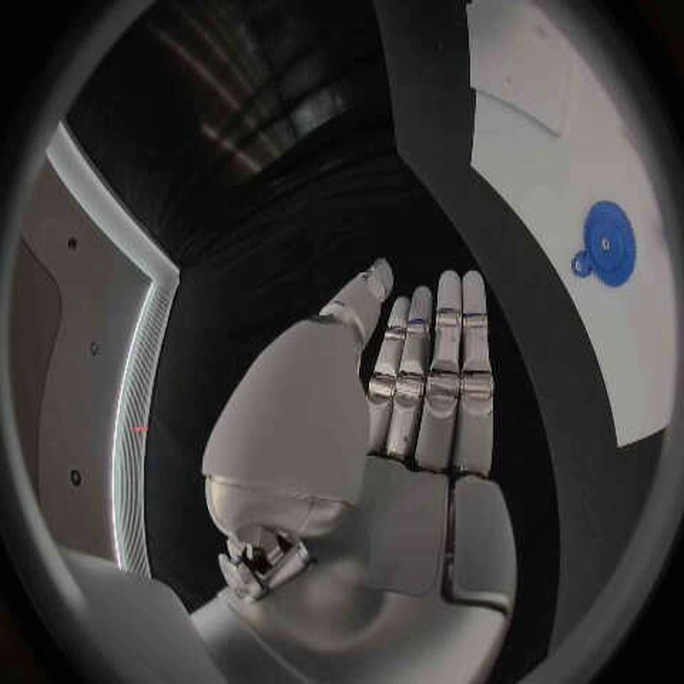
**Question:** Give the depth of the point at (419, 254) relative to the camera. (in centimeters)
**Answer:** 74.8 centimeters

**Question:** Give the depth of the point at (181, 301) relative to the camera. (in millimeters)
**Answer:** 1107 millimeters

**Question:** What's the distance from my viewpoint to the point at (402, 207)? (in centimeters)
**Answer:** 83.4 centimeters

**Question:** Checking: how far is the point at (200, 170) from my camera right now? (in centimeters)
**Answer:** 84.6 centimeters

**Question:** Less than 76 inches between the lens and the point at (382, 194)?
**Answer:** yes

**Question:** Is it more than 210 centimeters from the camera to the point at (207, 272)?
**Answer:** no

